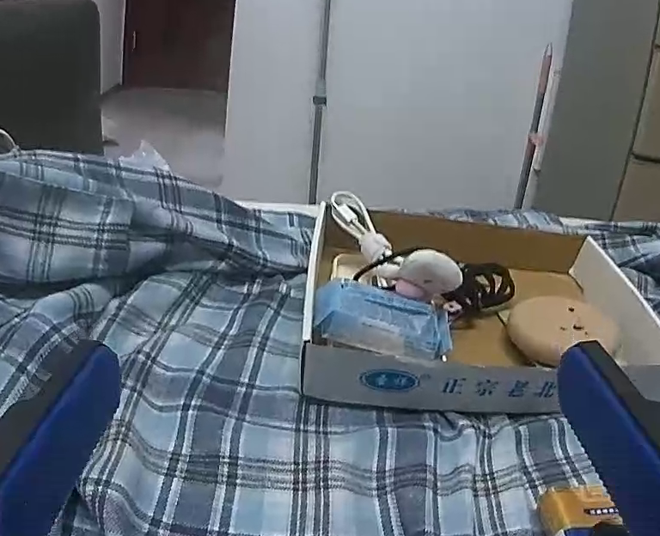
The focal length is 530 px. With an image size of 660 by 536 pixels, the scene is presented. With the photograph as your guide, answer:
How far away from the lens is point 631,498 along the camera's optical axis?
3.06 inches

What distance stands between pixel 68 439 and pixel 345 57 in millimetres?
1408

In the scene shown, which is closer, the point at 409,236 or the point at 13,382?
the point at 13,382

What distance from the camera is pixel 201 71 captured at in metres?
3.815

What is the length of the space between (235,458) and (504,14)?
1.429m

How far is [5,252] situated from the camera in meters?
0.282

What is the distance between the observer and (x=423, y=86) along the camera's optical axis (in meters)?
1.400

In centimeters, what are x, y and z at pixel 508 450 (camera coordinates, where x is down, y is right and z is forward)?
(10.1, 9.4, 26.2)

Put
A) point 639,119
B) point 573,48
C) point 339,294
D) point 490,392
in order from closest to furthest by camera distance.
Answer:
point 490,392 < point 339,294 < point 639,119 < point 573,48

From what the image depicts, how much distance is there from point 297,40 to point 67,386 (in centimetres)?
139.1

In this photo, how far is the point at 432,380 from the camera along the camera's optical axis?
0.276 metres

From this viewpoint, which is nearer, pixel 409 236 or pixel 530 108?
pixel 409 236

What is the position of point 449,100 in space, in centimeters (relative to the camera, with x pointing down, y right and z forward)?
(-47.0, 34.3, 142.3)

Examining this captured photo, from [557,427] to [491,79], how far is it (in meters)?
1.325

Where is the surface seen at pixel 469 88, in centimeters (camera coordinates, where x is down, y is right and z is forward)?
(-50.6, 40.0, 140.6)

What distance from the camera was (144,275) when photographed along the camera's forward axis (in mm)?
344

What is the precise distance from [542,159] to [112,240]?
4.858 ft

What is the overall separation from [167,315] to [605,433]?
0.941 ft

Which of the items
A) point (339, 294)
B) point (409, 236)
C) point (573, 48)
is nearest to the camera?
point (339, 294)

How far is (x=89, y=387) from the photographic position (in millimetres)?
99

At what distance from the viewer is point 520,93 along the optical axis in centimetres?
141.4

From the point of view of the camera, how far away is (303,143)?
1.471 meters

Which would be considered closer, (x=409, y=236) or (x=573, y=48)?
(x=409, y=236)
